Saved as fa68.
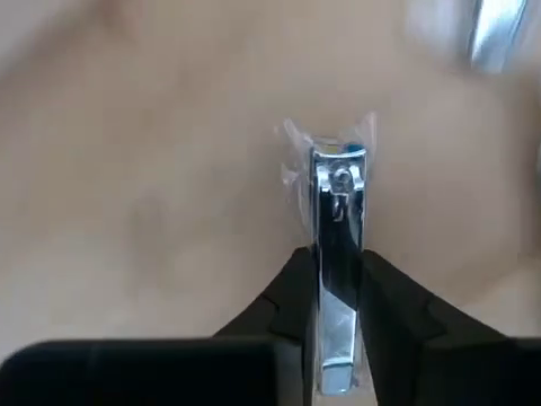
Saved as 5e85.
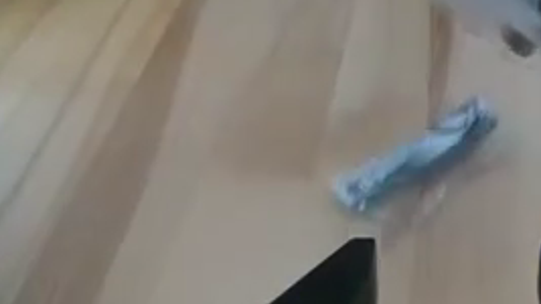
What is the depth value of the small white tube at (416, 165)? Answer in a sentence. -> Along the camera's viewing axis, the small white tube at (416, 165) is 10.6 inches out.
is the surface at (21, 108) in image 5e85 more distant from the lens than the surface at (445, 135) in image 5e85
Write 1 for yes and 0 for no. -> 1
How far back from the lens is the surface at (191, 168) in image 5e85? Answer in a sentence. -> The camera's distance to the surface at (191, 168) in image 5e85 comes out to 11.3 inches.
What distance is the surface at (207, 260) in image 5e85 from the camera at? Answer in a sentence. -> In camera coordinates, the surface at (207, 260) in image 5e85 has a depth of 10.1 inches.
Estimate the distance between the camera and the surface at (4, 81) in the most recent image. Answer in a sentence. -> The camera is separated from the surface at (4, 81) in the most recent image by 13.1 inches.
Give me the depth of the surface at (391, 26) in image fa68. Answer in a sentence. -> Measured from the camera, the surface at (391, 26) in image fa68 is 4.1 inches away.
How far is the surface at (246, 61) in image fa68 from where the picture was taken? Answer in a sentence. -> The camera sees the surface at (246, 61) in image fa68 at a depth of 4.3 inches.
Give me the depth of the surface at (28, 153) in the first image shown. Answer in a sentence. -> The camera sees the surface at (28, 153) in the first image shown at a depth of 4.6 inches.
